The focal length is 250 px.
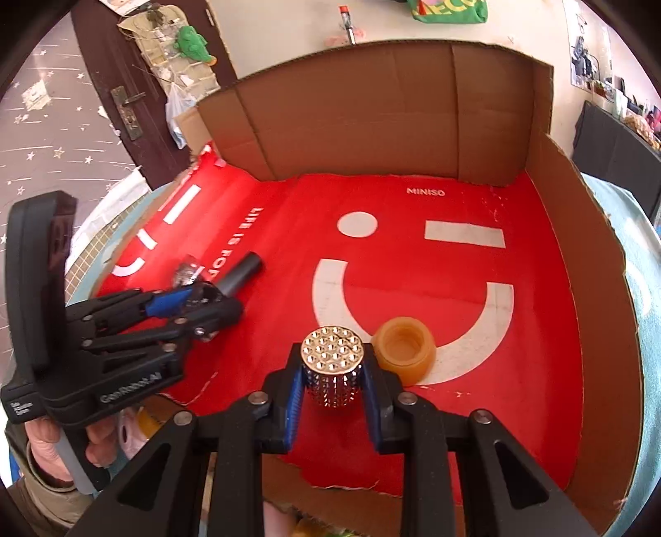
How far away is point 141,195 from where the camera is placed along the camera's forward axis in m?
0.690

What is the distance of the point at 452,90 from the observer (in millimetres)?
141

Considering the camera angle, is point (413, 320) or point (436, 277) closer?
point (413, 320)

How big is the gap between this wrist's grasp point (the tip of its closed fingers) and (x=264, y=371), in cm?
4.7

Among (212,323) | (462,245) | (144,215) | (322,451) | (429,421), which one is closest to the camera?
(429,421)

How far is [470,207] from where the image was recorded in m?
0.187

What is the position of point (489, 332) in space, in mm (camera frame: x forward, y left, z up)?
(126, -93, -27)

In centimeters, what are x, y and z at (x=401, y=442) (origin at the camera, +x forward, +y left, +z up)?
(6.5, -2.1, -4.8)

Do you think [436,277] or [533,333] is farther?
[436,277]

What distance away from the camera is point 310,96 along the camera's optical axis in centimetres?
18.8

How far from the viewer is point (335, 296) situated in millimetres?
166

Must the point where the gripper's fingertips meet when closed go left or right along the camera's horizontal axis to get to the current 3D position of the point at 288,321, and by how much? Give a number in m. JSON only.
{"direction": "left", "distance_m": 0.029}

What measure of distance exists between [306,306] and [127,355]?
114 mm

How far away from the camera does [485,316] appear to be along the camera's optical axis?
13.3cm

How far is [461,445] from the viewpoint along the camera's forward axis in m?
0.062

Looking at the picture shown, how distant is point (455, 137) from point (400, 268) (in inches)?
5.28

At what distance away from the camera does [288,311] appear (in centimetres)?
16.8

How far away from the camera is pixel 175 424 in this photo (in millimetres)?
60

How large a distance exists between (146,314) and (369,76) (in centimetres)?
25.9

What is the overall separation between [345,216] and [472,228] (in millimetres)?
108

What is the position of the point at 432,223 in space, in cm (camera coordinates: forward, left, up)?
(18.9, -8.2, 5.1)

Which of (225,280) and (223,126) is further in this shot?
(223,126)

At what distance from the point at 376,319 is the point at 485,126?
0.187 meters

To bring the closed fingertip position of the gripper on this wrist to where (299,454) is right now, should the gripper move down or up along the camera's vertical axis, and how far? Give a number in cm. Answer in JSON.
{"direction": "down", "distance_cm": 5.1}

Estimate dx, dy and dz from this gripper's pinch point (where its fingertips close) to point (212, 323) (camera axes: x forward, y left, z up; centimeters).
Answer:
(1.5, 7.4, 1.4)

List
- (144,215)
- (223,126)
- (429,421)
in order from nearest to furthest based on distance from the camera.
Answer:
(429,421)
(144,215)
(223,126)

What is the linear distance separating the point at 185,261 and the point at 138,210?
419 mm
